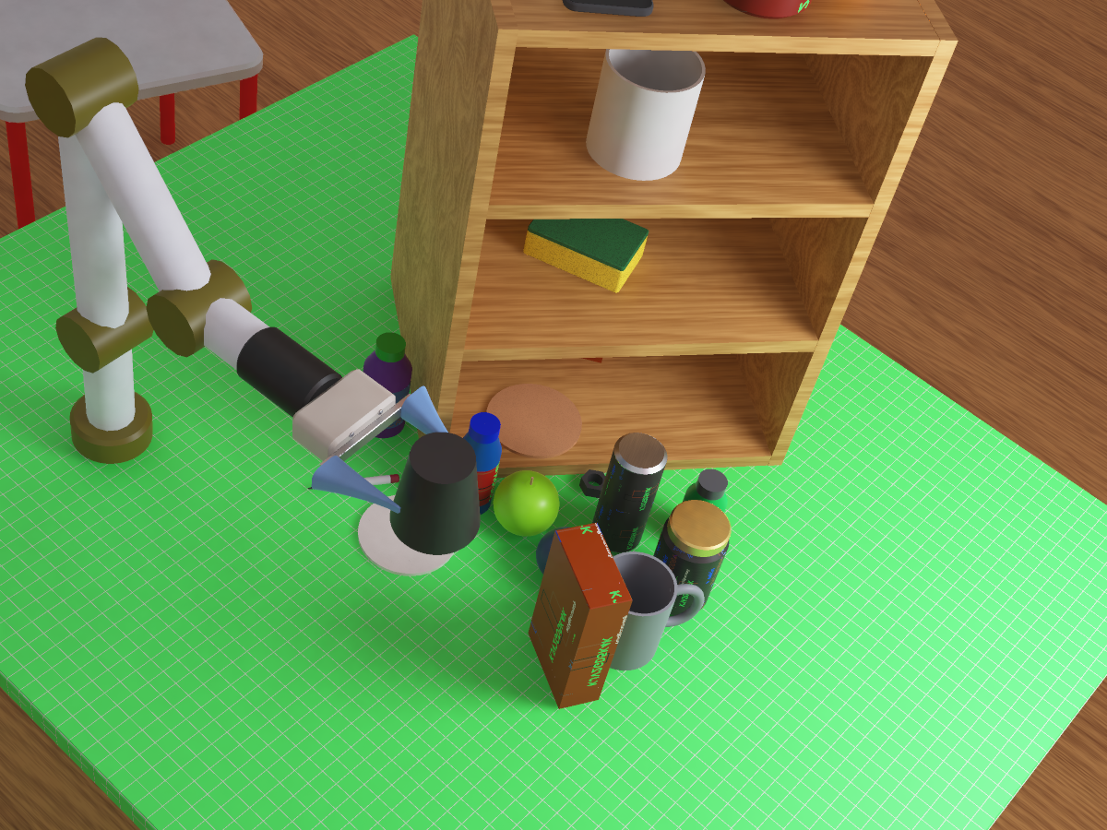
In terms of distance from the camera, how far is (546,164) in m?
1.410

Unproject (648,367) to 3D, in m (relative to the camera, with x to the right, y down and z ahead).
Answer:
(0.106, -0.053, 1.772)

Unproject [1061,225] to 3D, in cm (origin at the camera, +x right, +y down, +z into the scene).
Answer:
(108.3, -40.4, 336.1)

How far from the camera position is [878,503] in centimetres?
171.2

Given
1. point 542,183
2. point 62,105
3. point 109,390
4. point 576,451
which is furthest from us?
point 576,451

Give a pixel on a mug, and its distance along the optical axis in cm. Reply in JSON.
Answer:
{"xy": [642, 115], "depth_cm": 136.4}

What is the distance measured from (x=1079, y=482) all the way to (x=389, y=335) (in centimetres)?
169.7

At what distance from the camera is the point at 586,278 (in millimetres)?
1579

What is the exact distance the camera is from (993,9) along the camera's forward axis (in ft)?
12.815

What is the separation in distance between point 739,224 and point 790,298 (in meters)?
0.115

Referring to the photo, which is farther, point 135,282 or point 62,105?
point 135,282

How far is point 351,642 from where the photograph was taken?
4.876 feet

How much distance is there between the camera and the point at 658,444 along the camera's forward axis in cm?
153.5

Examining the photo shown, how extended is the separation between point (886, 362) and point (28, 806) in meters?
1.277

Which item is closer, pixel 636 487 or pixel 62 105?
pixel 62 105

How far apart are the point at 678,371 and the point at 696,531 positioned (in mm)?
322

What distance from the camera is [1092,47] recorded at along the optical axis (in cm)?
386.2

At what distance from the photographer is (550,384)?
173.0cm

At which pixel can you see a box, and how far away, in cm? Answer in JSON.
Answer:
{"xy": [578, 614], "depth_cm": 138.1}
